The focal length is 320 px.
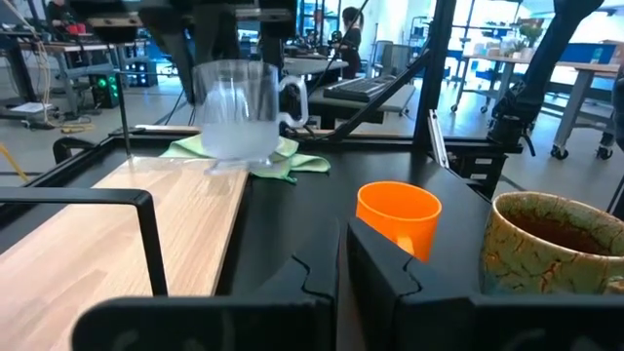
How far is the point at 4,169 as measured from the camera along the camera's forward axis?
2.32 m

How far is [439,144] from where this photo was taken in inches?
27.86

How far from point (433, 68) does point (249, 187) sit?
49.3 cm

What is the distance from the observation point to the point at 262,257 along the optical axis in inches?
14.44

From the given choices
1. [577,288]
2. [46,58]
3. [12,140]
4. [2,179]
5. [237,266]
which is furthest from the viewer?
[46,58]

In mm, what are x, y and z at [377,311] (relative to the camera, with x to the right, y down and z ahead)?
(14, 30, 72)

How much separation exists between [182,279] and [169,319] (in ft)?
0.86

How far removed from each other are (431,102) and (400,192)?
18.27 inches

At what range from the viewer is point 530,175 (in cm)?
272.7

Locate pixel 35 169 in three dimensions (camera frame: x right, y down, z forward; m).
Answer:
(-2.089, -0.073, 2.338)

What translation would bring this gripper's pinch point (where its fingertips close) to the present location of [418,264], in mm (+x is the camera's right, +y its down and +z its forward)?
(13, 0, -39)

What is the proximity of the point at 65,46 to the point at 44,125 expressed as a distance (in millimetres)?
878

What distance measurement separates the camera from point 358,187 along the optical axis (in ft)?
1.82

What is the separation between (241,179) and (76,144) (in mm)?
382

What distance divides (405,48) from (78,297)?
473.2cm

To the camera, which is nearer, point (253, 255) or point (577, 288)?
point (577, 288)

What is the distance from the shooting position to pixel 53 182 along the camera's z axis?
1.647 feet

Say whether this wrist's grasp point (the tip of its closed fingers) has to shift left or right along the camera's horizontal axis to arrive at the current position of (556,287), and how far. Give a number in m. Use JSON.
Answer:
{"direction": "right", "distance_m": 0.166}

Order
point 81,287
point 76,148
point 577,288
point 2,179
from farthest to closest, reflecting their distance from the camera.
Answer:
point 2,179
point 76,148
point 81,287
point 577,288

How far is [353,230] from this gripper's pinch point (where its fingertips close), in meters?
0.02

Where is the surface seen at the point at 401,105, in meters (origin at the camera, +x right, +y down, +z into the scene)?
(0.252, -0.213, 0.918)

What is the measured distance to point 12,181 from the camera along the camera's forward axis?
2154 mm

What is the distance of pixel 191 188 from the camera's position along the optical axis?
1.444 feet

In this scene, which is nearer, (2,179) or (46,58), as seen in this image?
(2,179)

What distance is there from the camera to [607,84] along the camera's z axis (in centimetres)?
318.2

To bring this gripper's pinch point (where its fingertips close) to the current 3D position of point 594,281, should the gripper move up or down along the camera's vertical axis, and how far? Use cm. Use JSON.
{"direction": "down", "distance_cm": 5.2}

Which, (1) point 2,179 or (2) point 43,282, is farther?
(1) point 2,179
